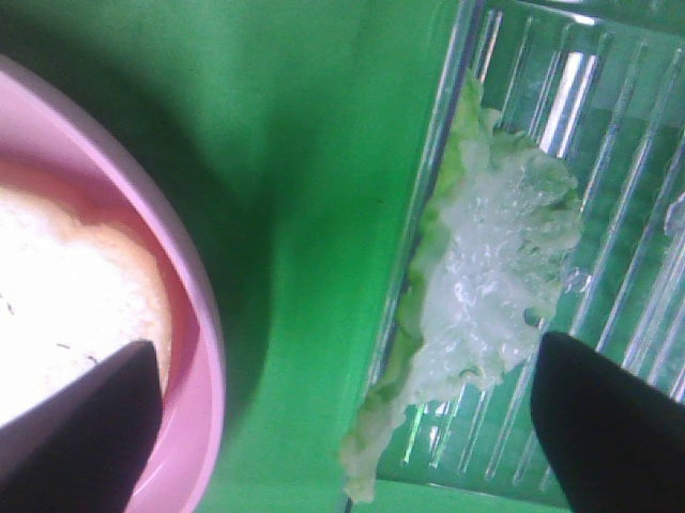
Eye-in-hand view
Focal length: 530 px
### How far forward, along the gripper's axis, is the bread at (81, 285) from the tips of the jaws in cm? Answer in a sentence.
The approach depth from the fingertips to the bread at (81, 285) is about 3.6 cm.

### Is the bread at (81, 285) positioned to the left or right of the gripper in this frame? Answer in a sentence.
With respect to the fingers, the bread at (81, 285) is located on the left.

